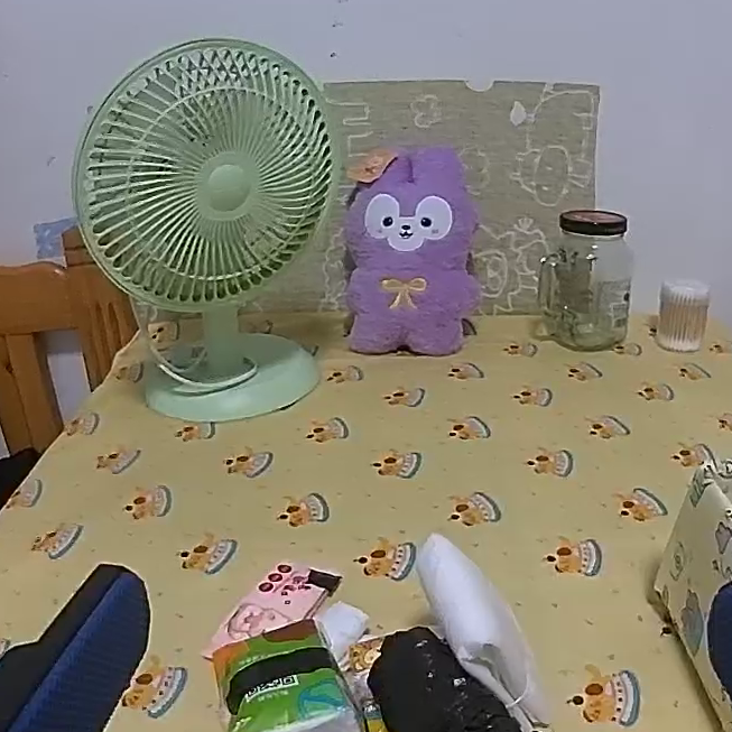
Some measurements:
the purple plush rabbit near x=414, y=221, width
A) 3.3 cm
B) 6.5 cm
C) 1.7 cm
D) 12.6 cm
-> D) 12.6 cm
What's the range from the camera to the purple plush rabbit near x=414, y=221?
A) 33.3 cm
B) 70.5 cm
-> B) 70.5 cm
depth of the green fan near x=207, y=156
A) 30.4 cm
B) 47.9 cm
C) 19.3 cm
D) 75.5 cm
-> B) 47.9 cm
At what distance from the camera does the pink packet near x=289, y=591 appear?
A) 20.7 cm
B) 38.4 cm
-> B) 38.4 cm
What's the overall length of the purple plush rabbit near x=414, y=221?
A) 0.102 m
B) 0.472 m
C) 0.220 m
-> C) 0.220 m
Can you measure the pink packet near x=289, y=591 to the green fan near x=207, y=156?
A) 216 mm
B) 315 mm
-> B) 315 mm
